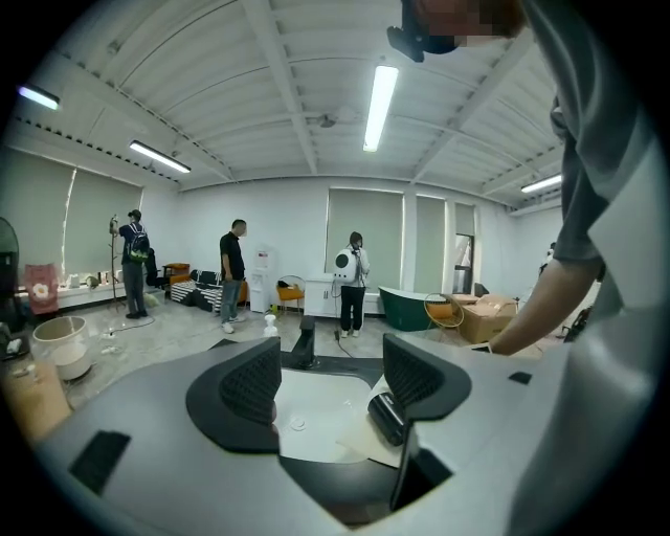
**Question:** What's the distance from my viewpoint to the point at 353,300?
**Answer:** approx. 2.16 m

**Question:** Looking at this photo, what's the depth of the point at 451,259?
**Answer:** approx. 2.86 m

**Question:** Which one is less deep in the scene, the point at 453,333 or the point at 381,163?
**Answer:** the point at 453,333

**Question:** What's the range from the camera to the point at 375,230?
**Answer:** approx. 3.03 m

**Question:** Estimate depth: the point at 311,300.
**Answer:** approx. 2.50 m

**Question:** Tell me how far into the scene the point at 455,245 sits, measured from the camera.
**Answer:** approx. 3.09 m

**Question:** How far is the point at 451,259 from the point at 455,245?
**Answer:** approx. 0.52 m

